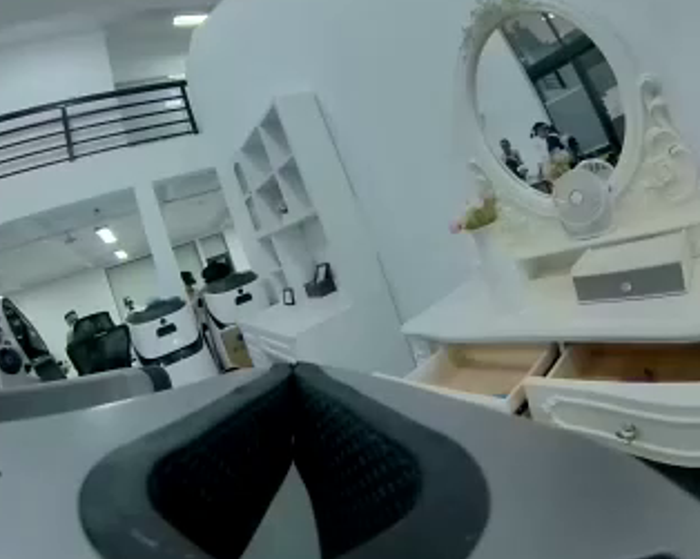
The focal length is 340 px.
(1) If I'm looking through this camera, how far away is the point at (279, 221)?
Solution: approx. 2.10 meters
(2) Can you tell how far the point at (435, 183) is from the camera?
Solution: approx. 1.32 meters
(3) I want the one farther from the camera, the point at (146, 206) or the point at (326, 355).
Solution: the point at (146, 206)
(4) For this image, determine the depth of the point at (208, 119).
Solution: approx. 3.16 meters
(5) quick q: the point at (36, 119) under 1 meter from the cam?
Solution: no
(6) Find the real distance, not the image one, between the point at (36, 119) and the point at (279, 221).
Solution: approx. 3.30 meters
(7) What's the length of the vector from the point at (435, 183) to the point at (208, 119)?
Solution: approx. 2.96 meters
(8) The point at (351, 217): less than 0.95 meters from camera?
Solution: no
